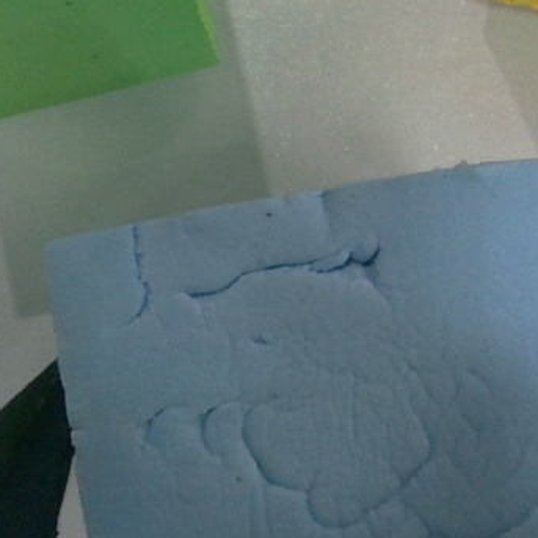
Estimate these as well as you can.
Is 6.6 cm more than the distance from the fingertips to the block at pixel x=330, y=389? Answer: Yes.
